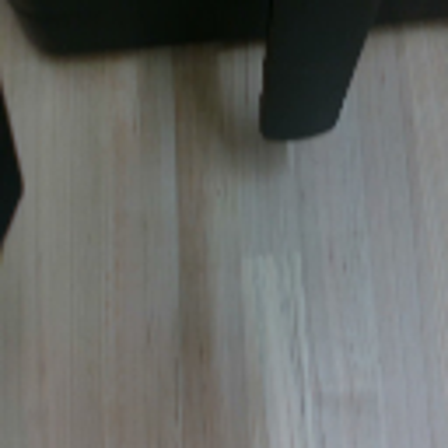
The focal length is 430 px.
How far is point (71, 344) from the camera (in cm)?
22.8
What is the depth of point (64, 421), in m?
0.222
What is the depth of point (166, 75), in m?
0.250
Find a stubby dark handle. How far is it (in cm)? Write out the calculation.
Position in the image: (313, 75)
Edge pixels: (264, 62), (350, 73)
Span in the image = sqrt((350 - 264)^2 + (73 - 62)^2) = 87 px
Real span ≈ 3.5 cm
Distance = focal length * real span / span in the image = 430 * 3.5 / 87 = 17.3 cm
